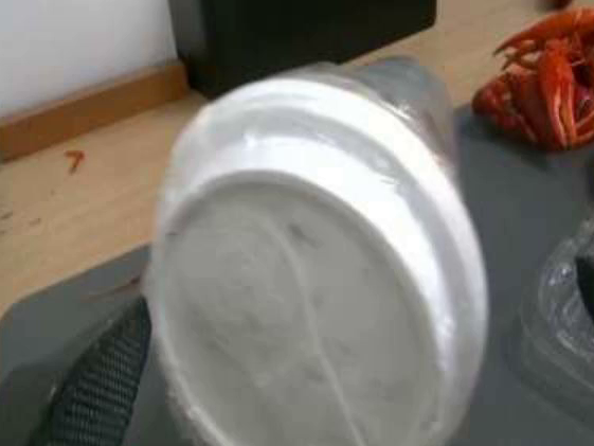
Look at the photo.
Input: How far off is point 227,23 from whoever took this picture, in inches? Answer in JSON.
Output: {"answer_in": 15.0}
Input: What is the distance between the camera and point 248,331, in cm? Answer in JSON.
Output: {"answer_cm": 12.4}
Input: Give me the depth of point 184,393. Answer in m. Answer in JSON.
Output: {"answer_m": 0.138}
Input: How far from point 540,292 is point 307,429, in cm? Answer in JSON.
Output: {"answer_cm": 11.3}
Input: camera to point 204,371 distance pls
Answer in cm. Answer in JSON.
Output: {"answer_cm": 13.4}
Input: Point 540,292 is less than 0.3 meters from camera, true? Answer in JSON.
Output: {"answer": true}
